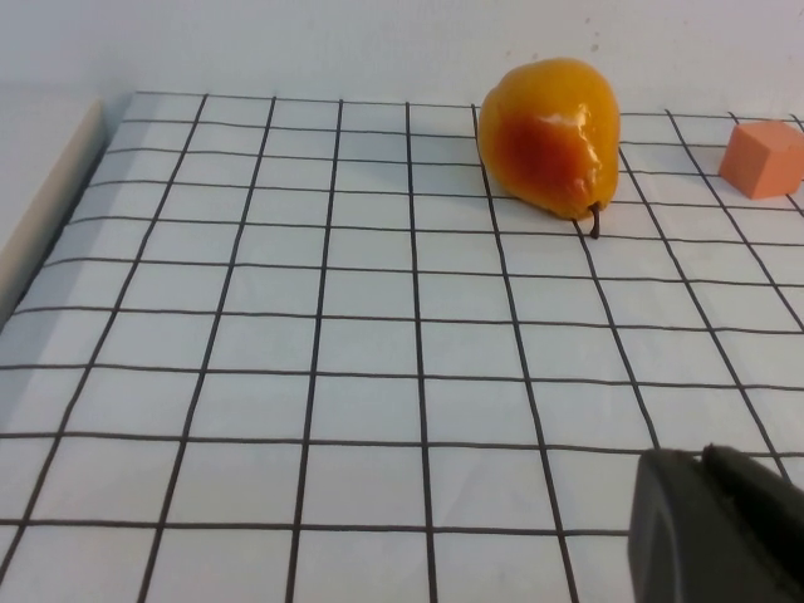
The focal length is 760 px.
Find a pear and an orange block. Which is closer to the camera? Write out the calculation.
Pear: at (553, 137), depth ≈ 42.7 cm
Orange block: at (763, 157), depth ≈ 48.2 cm
Compare the depths: 42.7 < 48.2
Closer to the camera: pear
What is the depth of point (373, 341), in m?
0.372
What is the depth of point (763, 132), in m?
0.493
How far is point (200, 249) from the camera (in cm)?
41.9
